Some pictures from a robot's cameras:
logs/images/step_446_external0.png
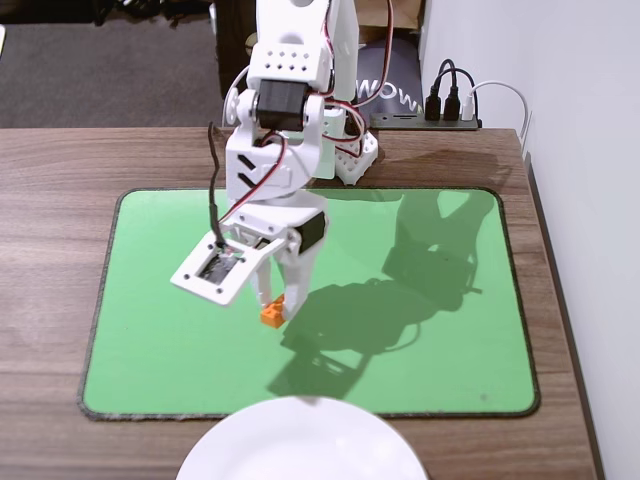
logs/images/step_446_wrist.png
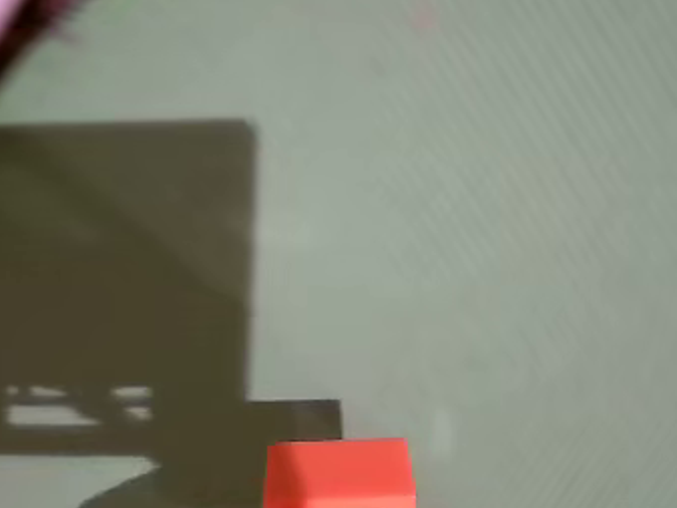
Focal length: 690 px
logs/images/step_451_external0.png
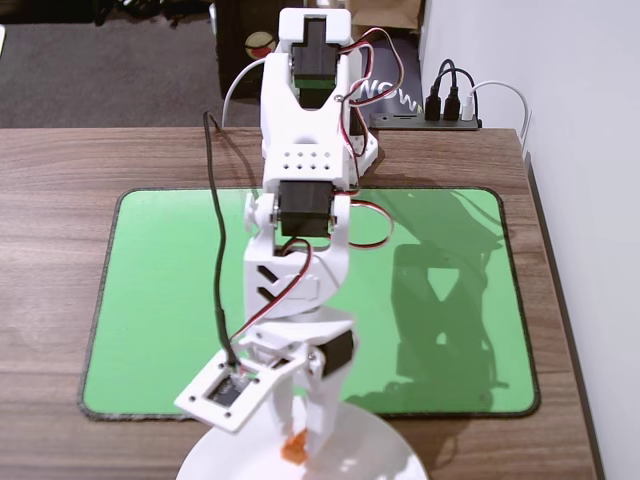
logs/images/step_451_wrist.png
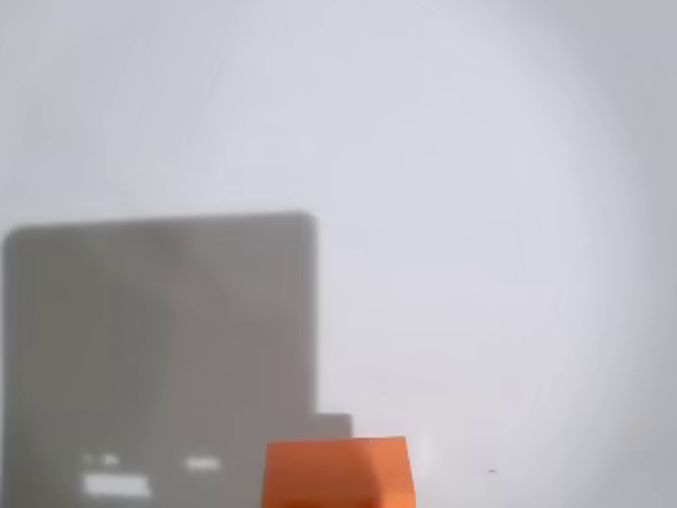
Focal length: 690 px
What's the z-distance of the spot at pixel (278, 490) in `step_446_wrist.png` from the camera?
Close to 3.9 inches.
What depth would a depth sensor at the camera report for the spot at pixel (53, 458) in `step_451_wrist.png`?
The camera is 5.3 inches from the spot at pixel (53, 458) in `step_451_wrist.png`.
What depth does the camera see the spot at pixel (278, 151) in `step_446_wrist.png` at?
The depth is 4.9 inches.
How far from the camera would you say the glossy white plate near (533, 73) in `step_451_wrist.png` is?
Maybe 4.8 inches.
